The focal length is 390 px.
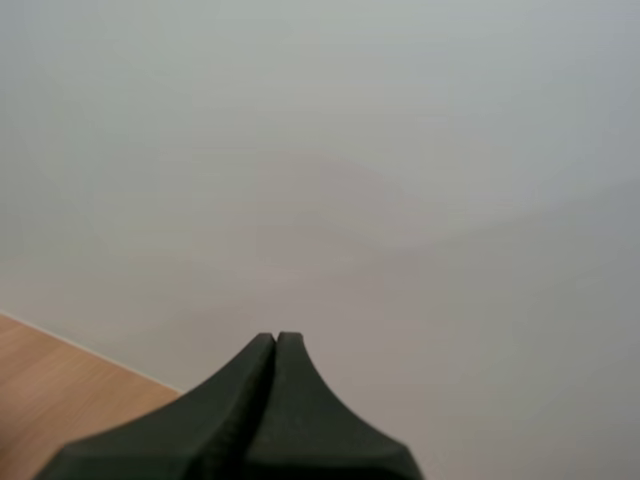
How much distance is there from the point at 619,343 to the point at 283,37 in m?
0.386

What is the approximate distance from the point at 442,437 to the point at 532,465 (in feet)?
0.301

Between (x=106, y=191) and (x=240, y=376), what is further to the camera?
(x=106, y=191)

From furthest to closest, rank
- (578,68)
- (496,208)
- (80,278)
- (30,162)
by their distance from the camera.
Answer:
(80,278) → (30,162) → (496,208) → (578,68)

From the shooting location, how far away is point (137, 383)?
529mm

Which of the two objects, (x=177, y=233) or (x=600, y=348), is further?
(x=177, y=233)

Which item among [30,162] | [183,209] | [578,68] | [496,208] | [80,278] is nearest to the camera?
[578,68]

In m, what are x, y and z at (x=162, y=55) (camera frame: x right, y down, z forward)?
(-0.145, -0.171, 0.348)

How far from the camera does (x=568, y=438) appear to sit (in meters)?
0.376

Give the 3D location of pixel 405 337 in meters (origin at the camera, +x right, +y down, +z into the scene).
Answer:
(0.084, 0.094, 0.390)

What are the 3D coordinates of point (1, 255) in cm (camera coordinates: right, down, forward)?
(-45.9, 1.6, 54.9)

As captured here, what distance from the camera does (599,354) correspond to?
0.339 meters

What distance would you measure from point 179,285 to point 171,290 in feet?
0.053

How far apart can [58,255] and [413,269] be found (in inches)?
18.05

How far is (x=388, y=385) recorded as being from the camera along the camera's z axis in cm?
41.9

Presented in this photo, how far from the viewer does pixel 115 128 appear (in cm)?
39.9

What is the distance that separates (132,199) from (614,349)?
49.7 cm

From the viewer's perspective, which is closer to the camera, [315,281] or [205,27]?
[205,27]

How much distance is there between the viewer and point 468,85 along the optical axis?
294 millimetres

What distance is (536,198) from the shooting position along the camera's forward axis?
309mm

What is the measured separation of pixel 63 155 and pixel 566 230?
1.692 ft

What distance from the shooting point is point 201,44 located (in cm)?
33.4

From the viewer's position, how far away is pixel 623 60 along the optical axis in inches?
10.36
